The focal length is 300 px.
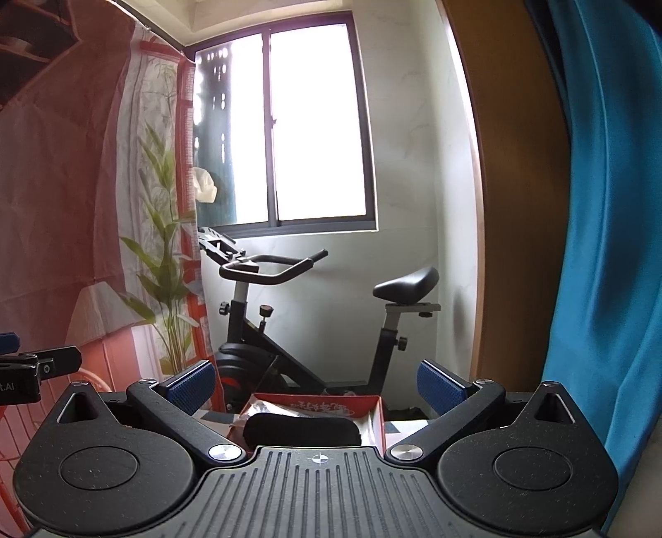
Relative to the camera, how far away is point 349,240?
135.9 cm

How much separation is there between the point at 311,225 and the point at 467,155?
858mm

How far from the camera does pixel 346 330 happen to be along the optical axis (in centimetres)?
142.9

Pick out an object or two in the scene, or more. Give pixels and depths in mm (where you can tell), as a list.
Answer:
- blue curtain [600, 248]
- window [290, 124]
- red cardboard box [375, 408]: 679 mm
- black exercise bike [277, 357]: 1187 mm
- plant [165, 248]: 838 mm
- black soft roll [302, 431]: 554 mm

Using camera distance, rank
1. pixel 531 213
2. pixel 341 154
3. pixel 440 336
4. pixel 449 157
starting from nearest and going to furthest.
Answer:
1. pixel 531 213
2. pixel 449 157
3. pixel 440 336
4. pixel 341 154

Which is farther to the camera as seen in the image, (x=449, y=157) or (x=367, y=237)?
(x=367, y=237)

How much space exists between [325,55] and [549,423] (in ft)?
6.05

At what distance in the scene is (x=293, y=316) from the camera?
4.804ft

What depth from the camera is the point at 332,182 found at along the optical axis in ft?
4.87

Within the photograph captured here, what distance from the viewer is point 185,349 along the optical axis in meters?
0.93

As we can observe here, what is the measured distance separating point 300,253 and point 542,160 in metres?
1.06

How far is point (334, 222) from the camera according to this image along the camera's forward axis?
1490mm

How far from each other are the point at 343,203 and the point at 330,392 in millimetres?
898

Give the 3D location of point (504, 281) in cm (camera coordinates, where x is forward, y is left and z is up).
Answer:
(69.5, -48.7, 2.1)

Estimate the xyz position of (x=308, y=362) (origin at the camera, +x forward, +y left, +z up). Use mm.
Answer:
(1491, 38, -358)

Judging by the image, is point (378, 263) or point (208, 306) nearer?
point (378, 263)

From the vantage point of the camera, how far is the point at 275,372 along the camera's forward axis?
1.18 meters

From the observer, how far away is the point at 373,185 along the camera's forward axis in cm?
134.7
